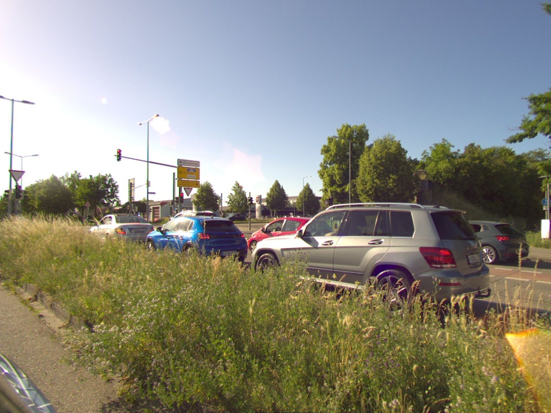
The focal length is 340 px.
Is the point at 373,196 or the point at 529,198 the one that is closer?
the point at 373,196

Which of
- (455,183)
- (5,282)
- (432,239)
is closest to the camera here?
(432,239)

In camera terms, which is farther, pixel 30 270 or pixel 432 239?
pixel 30 270

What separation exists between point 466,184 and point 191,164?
27531mm

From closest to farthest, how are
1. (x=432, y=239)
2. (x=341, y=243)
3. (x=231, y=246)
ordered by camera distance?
(x=432, y=239)
(x=341, y=243)
(x=231, y=246)

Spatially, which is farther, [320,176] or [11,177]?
[320,176]

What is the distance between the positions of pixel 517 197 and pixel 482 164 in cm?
538

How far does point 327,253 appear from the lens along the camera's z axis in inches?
226

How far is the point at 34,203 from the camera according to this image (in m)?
66.1

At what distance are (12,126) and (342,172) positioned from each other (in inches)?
1240

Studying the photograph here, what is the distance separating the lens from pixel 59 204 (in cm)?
6774

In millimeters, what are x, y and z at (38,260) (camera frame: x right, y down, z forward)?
(-5432, 1204, 8108)

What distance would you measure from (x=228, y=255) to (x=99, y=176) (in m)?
75.9

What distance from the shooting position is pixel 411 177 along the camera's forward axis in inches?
1060

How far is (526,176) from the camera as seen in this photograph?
37191 mm

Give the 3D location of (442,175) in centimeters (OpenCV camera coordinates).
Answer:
(1700, -307, 3421)

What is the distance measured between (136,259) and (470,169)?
37770 millimetres

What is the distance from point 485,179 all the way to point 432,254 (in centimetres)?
4245

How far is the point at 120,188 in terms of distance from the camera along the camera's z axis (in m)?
77.2

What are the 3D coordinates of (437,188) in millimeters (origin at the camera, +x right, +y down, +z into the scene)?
(16855, -1828, 34972)

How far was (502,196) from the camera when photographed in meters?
39.7

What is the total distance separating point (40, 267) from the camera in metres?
7.37

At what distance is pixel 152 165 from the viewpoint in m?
27.6
